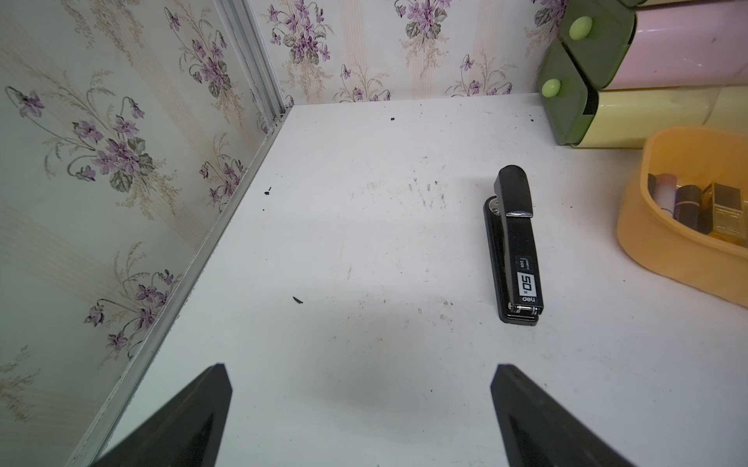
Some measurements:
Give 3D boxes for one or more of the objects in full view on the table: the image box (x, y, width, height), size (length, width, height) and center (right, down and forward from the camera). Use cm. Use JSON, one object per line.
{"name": "black stapler", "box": [484, 165, 59, 160], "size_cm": [13.9, 3.0, 6.0], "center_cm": [13.7, 0.7, 26.5]}

